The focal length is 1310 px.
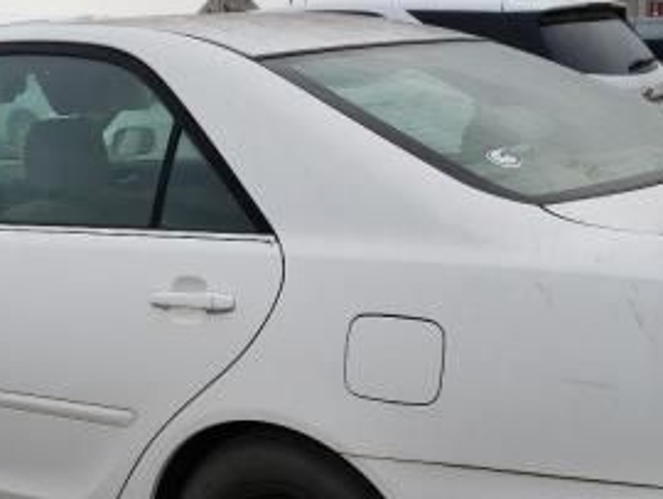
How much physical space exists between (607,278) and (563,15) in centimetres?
666

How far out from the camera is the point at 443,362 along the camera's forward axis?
248 centimetres

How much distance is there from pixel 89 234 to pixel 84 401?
39 cm

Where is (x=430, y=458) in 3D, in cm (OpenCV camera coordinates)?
(19, 40, 250)

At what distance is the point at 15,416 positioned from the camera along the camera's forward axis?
3.17 metres

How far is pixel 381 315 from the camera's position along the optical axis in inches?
101

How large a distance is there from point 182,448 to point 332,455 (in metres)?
0.41

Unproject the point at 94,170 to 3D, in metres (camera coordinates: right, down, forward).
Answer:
(-0.57, -0.19, 3.17)

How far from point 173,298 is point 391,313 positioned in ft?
1.79

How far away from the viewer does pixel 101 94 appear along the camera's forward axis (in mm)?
3219

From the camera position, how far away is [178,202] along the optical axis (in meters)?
2.97

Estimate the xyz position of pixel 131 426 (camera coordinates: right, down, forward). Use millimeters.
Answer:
(-455, 401, 2945)

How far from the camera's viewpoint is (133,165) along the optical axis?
3.10 metres

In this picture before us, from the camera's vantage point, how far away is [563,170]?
286cm

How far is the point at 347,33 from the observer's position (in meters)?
3.51

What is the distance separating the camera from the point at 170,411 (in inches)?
113
